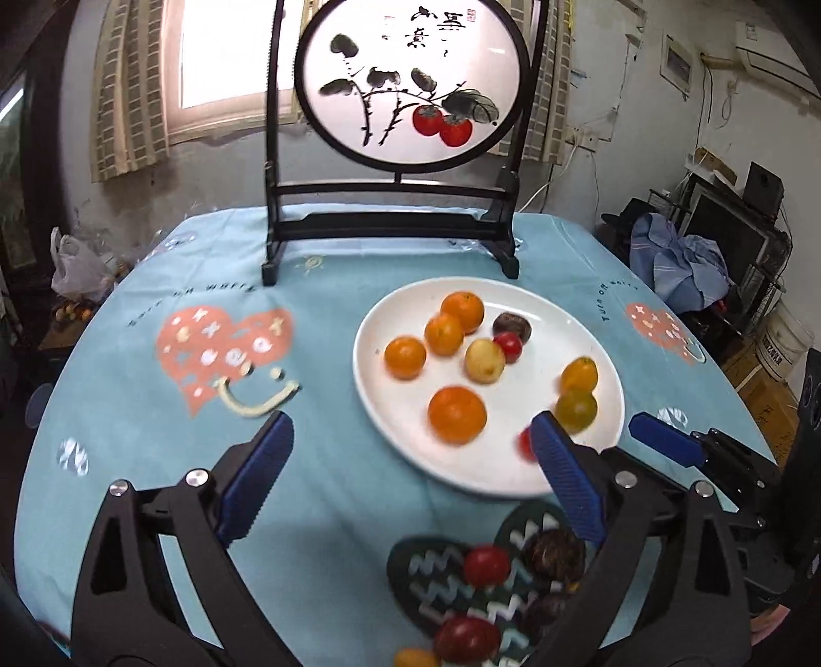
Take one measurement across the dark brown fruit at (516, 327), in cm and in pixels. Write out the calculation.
Actual size ~ 4.2 cm
Edge pixels: (493, 321), (531, 332)
Size in the image = sqrt((531 - 493)**2 + (332 - 321)**2) = 40 px
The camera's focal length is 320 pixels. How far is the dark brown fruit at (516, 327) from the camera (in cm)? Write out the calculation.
Distance = focal length * actual size / size in the image = 320 * 4.2 / 40 = 33.6 cm
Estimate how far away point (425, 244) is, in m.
0.492
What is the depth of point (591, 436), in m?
0.231
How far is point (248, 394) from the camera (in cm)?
24.0
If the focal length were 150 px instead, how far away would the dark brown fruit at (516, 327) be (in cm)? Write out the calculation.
Distance = focal length * actual size / size in the image = 150 * 4.2 / 40 = 15.8 cm
